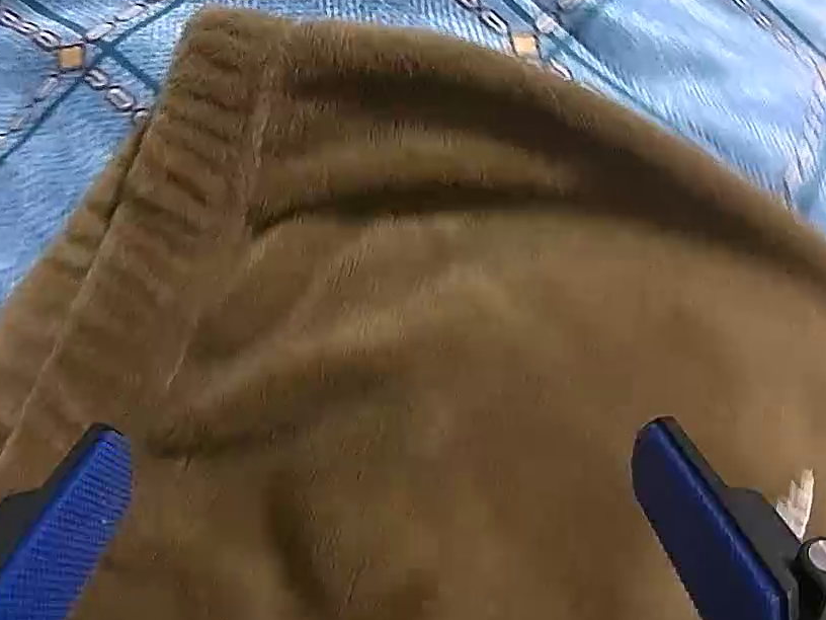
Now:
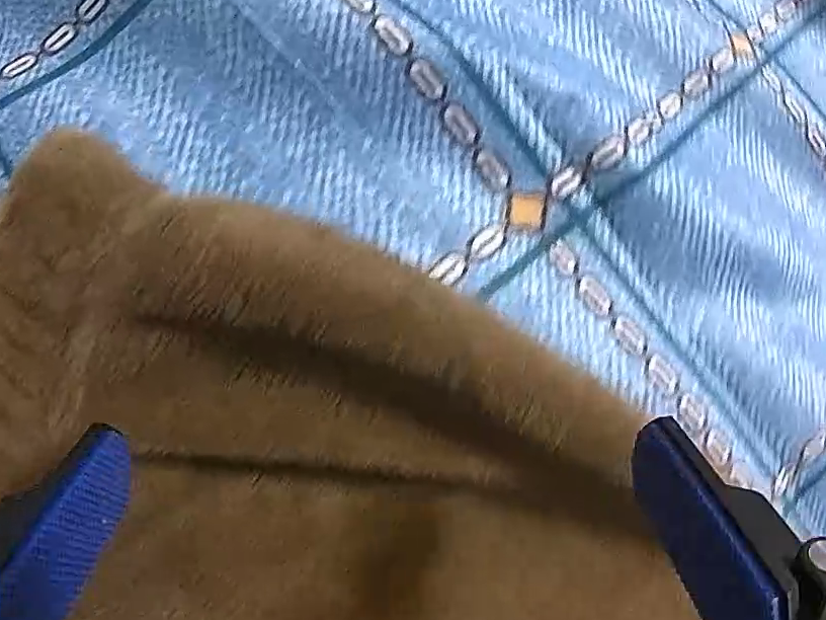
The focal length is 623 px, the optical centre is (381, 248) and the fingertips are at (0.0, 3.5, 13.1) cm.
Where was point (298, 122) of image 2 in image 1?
[356, 9]
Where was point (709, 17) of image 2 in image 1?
out of view
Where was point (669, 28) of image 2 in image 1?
out of view
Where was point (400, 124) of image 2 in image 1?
[424, 2]
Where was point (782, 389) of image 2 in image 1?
[751, 141]
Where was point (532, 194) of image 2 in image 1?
[526, 33]
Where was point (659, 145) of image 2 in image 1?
out of view
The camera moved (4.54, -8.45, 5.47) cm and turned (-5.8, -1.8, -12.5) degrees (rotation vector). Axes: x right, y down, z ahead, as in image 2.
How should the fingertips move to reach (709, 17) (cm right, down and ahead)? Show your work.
Match in image 1: out of view, so can't triangulate
Depth ≈ 21.2 cm
Right of the camera ≈ 13.1 cm
Down from the camera ≈ -9.2 cm
Offset = (right, down, depth) - fingertips = (13.1, -9.2, 21.2) - (0.0, 3.5, 13.1) = (13.1, -12.7, 8.1) cm
Between the fingers? no
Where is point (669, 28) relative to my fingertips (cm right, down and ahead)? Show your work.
Match in image 1: out of view, so can't triangulate
Depth ≈ 20.8 cm
Right of the camera ≈ 10.9 cm
Down from the camera ≈ -8.3 cm
Offset = (right, down, depth) - fingertips = (10.9, -8.3, 20.8) - (0.0, 3.5, 13.1) = (10.9, -11.8, 7.7) cm
Between the fingers? no
